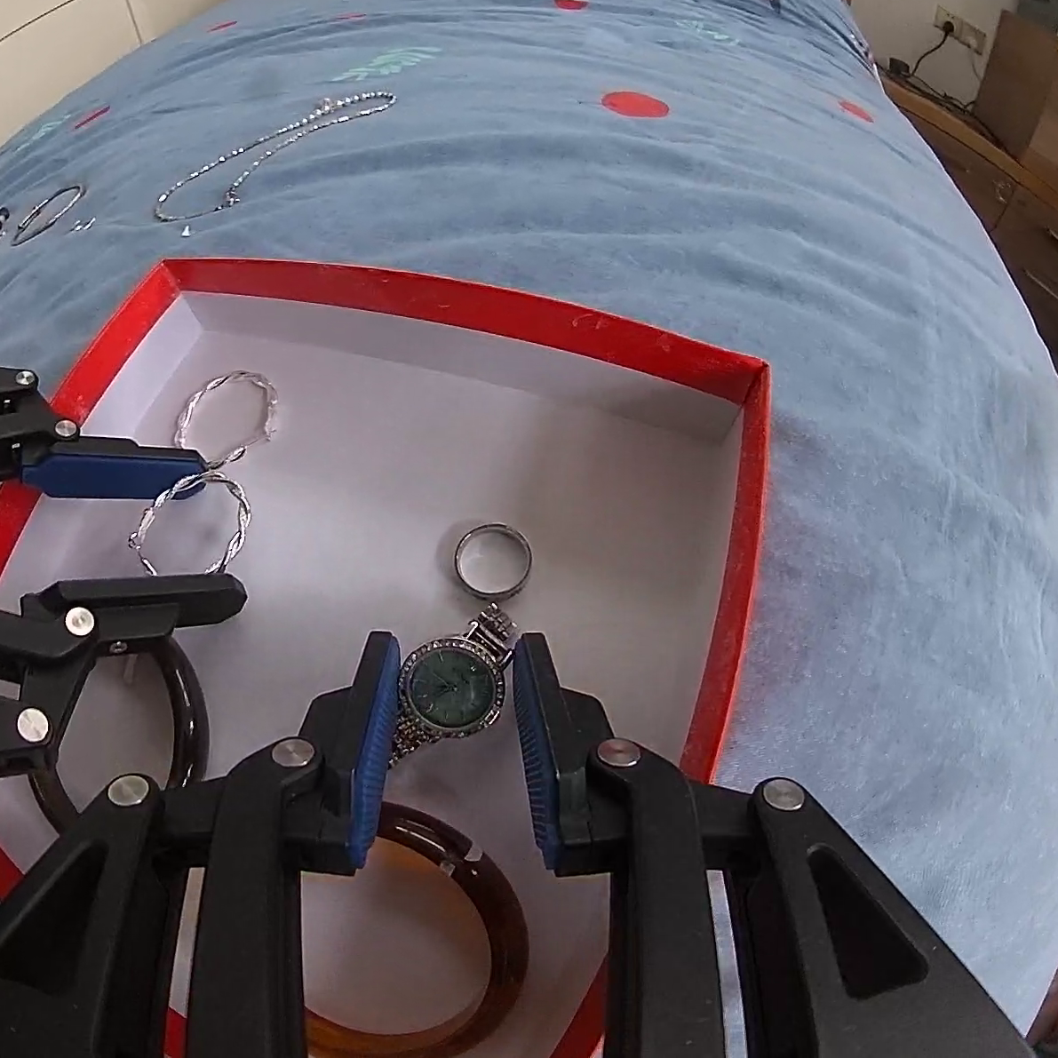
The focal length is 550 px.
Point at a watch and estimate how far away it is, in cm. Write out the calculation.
Location: (453, 679)
Opposite edges: (422, 644), (476, 733)
Apparent size = sqrt((476 - 422)^2 + (733 - 644)^2) = 104 px
Real size: about 2.4 cm
Depth = focal length * real size / apparent size = 550 * 2.4 / 104 = 12.7 cm
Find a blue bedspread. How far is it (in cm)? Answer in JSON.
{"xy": [656, 130], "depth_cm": 24.5}
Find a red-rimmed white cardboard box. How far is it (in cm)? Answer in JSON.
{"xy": [438, 406], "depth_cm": 16.0}
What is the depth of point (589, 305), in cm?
17.6
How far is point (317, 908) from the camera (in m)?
0.104
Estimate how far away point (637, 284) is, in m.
0.180
